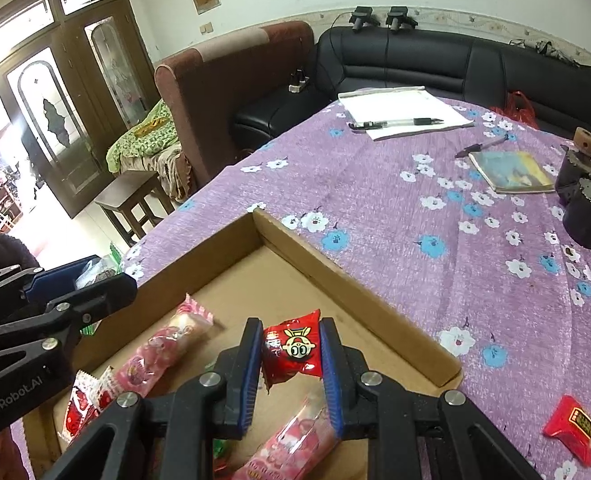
**Which is closest to the camera between the surface at (170,230) and the surface at (492,370)?**
The surface at (492,370).

**How far into the scene is the surface at (246,83), counting from the camera in mm?**
1197 millimetres.

**Would you say the surface at (375,191) or the surface at (429,86) is farther from the camera?**
The surface at (429,86).

